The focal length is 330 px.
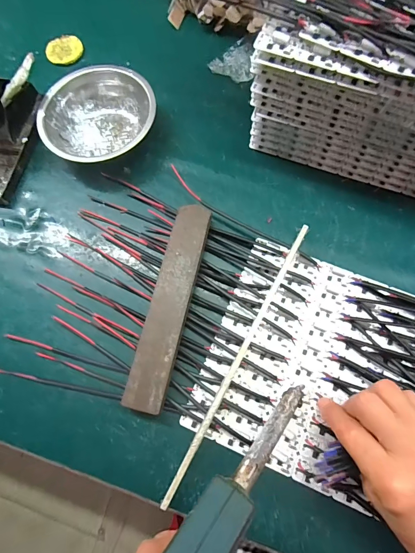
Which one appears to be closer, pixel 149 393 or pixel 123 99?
pixel 149 393

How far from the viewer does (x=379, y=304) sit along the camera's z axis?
322 millimetres

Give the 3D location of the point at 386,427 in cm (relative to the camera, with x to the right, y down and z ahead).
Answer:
(12.1, 10.2, 22.4)

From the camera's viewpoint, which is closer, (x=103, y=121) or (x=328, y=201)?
(x=328, y=201)

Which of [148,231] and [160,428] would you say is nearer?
[160,428]

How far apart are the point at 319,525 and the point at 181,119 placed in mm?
431

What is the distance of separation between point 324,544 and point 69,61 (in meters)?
0.591

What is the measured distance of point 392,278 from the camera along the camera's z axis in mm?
332

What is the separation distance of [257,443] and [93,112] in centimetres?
40.3

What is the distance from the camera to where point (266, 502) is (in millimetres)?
276

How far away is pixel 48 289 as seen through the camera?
34.1 centimetres

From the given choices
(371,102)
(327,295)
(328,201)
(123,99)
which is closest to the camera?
(371,102)

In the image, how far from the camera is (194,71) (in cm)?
41.5

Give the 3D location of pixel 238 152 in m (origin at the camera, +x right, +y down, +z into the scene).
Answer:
(0.036, -0.144, 0.383)

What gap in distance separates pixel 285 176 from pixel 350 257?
0.114 m

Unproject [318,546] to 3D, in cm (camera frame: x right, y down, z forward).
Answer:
(8.9, 21.7, 26.6)

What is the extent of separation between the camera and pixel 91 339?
1.050ft

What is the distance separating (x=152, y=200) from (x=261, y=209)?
0.396 ft

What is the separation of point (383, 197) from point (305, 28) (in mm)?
185

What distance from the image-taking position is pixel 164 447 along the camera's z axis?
0.294 meters

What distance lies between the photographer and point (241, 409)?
29.3cm

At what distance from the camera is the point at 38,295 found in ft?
1.118

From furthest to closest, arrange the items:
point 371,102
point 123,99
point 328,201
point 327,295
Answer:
point 123,99 > point 328,201 > point 327,295 > point 371,102
